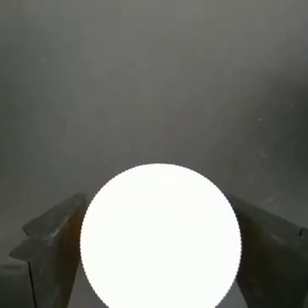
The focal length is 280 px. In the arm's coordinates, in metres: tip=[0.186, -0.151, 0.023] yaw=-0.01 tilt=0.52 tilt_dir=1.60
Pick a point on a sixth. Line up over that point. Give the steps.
Sixth: pixel (160, 235)
Going straight down, the gripper lands at: (149, 202)
Error right in the image ≈ 0.001 m
Error up in the image ≈ -0.009 m
Image right, in the arm's axes = (cos(yaw), sin(yaw)) = (cos(-0.01), sin(-0.01)) = (1.000, -0.010)
Image up, in the arm's axes = (-sin(yaw), cos(yaw)) = (0.010, 1.000)
Move = error right · image right + error up · image up = 0.001 · (1.000, -0.010) + (-0.009) · (0.010, 1.000) = (0.001, -0.009) m
Goal = tip + move = (0.186, -0.151) + (0.001, -0.009) = (0.187, -0.160) m
Distance to move = √(0.001² + (-0.009)²) = 0.009 m
Lined up already (within 0.02 m)? 0.009 < 0.02, so yes
